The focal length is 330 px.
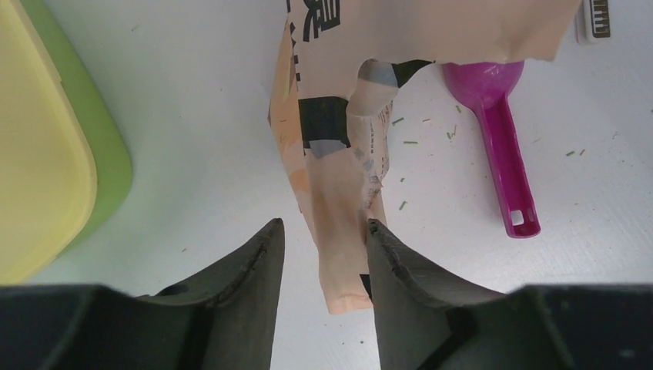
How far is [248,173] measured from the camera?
0.343 meters

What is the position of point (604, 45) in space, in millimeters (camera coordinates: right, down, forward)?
(221, -113, 262)

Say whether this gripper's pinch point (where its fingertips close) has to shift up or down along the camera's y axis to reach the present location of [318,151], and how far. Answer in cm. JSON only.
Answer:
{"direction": "up", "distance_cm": 3.2}

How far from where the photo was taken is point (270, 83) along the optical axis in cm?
33.1

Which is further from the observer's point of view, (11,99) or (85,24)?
(85,24)

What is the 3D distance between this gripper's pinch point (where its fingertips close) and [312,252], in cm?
18.8

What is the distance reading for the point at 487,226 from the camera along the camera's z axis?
0.955 ft

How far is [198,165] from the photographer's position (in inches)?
14.05

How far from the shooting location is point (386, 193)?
310mm

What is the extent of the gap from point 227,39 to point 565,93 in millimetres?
317

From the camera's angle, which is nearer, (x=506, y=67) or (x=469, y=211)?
(x=506, y=67)

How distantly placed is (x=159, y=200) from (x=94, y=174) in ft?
0.276

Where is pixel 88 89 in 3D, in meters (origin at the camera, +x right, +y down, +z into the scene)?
(-0.262, -0.107, 0.359)

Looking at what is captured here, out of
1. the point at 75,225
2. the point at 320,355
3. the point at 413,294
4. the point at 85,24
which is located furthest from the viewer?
the point at 85,24

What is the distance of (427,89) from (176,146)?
267mm

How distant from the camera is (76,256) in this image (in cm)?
40.5

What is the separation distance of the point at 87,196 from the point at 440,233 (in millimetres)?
319

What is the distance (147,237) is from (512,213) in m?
0.378

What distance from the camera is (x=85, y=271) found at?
15.89 inches

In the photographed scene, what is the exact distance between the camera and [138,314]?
3.9 cm

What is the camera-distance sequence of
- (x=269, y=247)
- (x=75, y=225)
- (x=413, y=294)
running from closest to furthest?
(x=413, y=294) → (x=269, y=247) → (x=75, y=225)

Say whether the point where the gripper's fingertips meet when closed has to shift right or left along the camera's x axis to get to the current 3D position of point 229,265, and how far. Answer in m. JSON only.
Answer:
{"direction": "left", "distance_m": 0.026}

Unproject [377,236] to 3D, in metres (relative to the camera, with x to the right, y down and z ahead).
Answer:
(0.018, 0.018, 0.121)

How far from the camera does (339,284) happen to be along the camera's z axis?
166 mm

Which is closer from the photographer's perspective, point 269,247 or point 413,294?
point 413,294

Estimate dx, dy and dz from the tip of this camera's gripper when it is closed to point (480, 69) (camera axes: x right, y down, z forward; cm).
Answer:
(11.9, -10.8, 10.5)

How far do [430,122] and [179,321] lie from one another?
28.6 centimetres
